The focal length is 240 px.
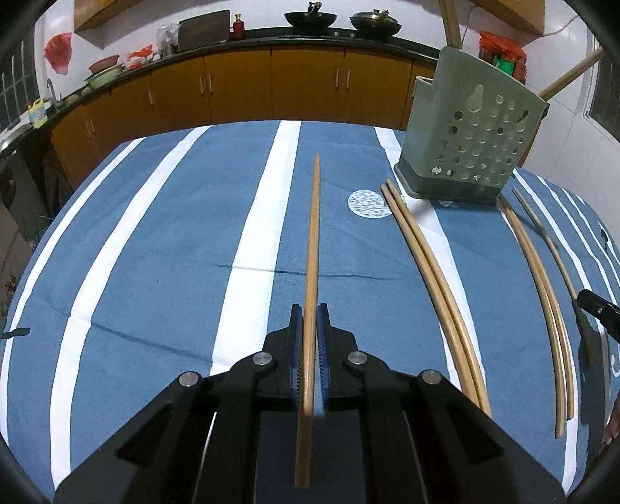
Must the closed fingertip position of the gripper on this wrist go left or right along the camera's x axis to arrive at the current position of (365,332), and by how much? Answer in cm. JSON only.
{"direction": "right", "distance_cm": 3.2}

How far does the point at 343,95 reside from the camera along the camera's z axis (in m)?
1.120

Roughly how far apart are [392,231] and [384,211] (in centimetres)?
2.2

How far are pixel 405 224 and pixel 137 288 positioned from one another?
0.207 metres

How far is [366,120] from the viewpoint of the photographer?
123.4 centimetres

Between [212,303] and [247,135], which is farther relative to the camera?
[247,135]

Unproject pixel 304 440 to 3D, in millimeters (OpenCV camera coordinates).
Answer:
(-2, 76, 75)

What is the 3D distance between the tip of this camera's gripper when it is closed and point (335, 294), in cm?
2.2

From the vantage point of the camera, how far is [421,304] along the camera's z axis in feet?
0.455

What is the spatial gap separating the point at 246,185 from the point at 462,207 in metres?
0.215

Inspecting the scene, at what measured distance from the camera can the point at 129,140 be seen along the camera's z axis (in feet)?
4.036

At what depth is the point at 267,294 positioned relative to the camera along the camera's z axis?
0.141 m

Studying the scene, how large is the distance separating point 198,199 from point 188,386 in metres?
0.172

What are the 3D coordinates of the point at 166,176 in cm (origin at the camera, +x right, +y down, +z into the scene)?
(-15.6, -8.2, 21.8)

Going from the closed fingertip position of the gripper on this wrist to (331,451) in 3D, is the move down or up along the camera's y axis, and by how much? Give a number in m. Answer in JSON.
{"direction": "down", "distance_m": 0.062}

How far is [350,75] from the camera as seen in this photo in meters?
1.024

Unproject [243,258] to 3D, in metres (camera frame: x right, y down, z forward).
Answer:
(-0.044, 0.005, 0.156)

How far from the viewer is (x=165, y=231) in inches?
6.66

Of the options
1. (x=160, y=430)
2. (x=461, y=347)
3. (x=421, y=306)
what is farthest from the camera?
(x=421, y=306)

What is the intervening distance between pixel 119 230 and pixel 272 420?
20.0cm

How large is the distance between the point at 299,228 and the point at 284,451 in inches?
5.70

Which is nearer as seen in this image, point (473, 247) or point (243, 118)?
point (473, 247)

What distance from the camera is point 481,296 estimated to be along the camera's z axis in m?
0.142

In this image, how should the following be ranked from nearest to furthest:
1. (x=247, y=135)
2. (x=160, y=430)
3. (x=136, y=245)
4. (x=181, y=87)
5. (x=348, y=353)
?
1. (x=160, y=430)
2. (x=348, y=353)
3. (x=136, y=245)
4. (x=247, y=135)
5. (x=181, y=87)

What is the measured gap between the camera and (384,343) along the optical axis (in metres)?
0.123

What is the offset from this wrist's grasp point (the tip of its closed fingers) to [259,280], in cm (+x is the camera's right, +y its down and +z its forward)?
(-3.1, -1.7, 1.6)

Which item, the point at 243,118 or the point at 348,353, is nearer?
the point at 348,353
